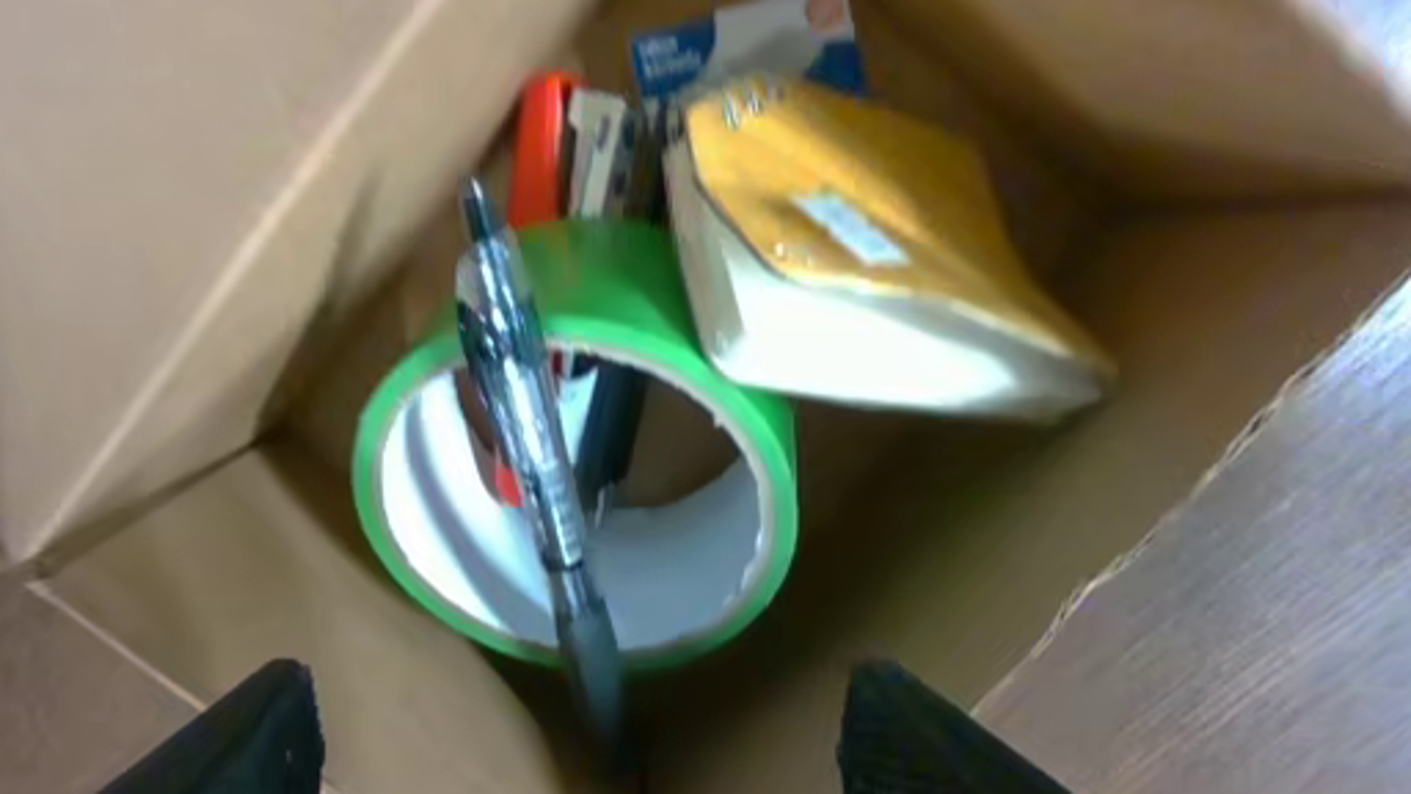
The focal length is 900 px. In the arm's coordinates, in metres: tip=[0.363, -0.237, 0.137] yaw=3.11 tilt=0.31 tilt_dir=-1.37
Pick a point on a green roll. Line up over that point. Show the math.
Green roll: pixel (690, 561)
Spot straight below the gripper: (627, 446)
Gap right in the picture ≈ 0.015 m
Gap up in the picture ≈ -0.022 m
Picture right, in the arm's axes = (cos(yaw), sin(yaw)) = (cos(3.11), sin(3.11)) = (-1.000, 0.032)
Picture up, in the arm's axes = (-sin(yaw), cos(yaw)) = (-0.032, -1.000)
Move = gap right * picture right + gap up * picture up = 0.015 * (-1.000, 0.032) + (-0.022) * (-0.032, -1.000) = (-0.014, 0.022) m
Goal = tip + move = (0.363, -0.237) + (-0.014, 0.022) = (0.349, -0.215) m
Length of the move = sqrt((-0.014)^2 + 0.022^2) = 0.026 m
Lined up before moving (within 0.02 m)? 0.026 >= 0.02, so no
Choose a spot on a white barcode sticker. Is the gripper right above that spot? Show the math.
White barcode sticker: pixel (825, 208)
Spot straight below the gripper: (627, 446)
Gap right in the picture ≈ 0.036 m
Gap up in the picture ≈ 0.055 m
Picture right, in the arm's axes = (cos(yaw), sin(yaw)) = (cos(3.11), sin(3.11)) = (-1.000, 0.032)
Picture up, in the arm's axes = (-sin(yaw), cos(yaw)) = (-0.032, -1.000)
Move = gap right * picture right + gap up * picture up = 0.036 * (-1.000, 0.032) + 0.055 * (-0.032, -1.000) = (-0.038, -0.054) m
Goal = tip + move = (0.363, -0.237) + (-0.038, -0.054) = (0.325, -0.291) m
Length of the move = sqrt((-0.038)^2 + (-0.054)^2) = 0.066 m
Lined up (within 0.02 m)? 0.066 >= 0.02, so no
